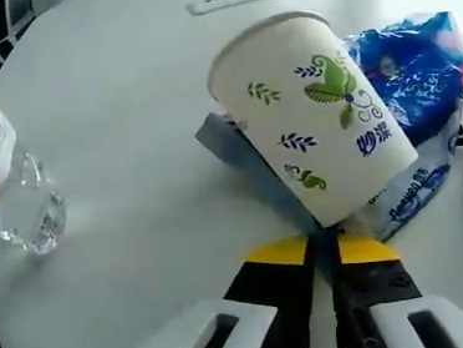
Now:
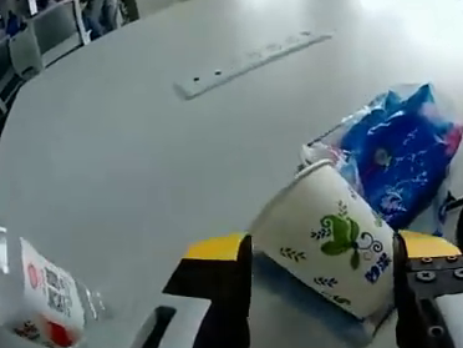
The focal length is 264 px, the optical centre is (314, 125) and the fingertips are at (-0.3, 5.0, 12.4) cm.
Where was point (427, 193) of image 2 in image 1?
[435, 118]
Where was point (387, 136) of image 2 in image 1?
[396, 51]
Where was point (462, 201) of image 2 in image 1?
out of view
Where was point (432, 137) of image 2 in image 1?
[446, 63]
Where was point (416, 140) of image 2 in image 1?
[427, 62]
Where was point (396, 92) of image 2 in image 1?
[411, 20]
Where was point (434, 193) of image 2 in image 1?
[444, 122]
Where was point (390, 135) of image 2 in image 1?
[399, 52]
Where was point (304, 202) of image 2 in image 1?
[290, 41]
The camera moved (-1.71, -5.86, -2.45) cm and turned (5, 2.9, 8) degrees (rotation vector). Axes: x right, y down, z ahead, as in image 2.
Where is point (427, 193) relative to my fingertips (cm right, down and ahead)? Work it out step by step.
Match in image 1: (435, 118)
Lens distortion: too large to triangulate
Estimated depth ≈ 20.1 cm
Right of the camera ≈ 9.5 cm
Down from the camera ≈ 5.7 cm
Offset = (right, down, depth) - fingertips = (9.5, 5.7, 20.1) - (-0.3, 5.0, 12.4) = (9.8, 0.7, 7.7) cm
Would the fingertips close on that exact spot? no
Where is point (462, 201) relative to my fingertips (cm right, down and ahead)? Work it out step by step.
Match in image 1: out of view, so can't triangulate
Estimated depth ≈ 20.3 cm
Right of the camera ≈ 13.3 cm
Down from the camera ≈ 6.8 cm
Offset = (right, down, depth) - fingertips = (13.3, 6.8, 20.3) - (-0.3, 5.0, 12.4) = (13.6, 1.8, 7.9) cm
Would the fingertips close on that exact spot? no
